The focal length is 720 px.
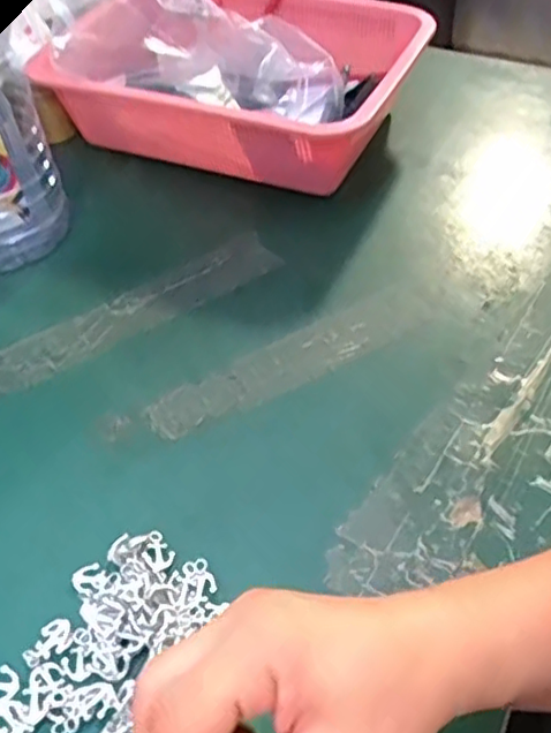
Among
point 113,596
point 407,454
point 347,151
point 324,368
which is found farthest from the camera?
point 347,151

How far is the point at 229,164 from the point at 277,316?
15.8 centimetres

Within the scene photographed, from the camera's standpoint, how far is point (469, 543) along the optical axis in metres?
0.371

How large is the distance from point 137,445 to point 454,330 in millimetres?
218

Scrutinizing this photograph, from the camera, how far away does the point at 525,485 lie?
1.285 feet

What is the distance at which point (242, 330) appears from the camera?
1.588 feet

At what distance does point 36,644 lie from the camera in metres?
0.351

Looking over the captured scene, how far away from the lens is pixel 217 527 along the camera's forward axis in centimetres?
38.8

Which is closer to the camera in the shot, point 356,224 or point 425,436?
point 425,436

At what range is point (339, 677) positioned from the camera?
0.732 ft

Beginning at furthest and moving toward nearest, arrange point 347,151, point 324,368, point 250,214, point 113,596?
point 250,214 > point 347,151 > point 324,368 > point 113,596

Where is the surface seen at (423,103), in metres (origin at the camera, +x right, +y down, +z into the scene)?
(0.136, -0.241, 0.650)

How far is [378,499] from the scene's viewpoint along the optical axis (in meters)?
0.395

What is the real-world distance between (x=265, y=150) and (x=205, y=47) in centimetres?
17.5

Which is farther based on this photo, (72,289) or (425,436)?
(72,289)

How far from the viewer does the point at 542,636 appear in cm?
25.5

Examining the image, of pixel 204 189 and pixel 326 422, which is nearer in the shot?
pixel 326 422

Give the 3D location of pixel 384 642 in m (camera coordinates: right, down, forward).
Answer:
(0.035, 0.090, 0.234)

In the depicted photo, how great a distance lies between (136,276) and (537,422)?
0.974ft

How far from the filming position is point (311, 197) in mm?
571

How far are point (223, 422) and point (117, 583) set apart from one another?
0.378 feet

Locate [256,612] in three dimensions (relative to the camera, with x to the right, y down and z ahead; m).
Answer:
(-0.006, 0.080, 0.236)

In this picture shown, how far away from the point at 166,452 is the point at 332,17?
0.439m
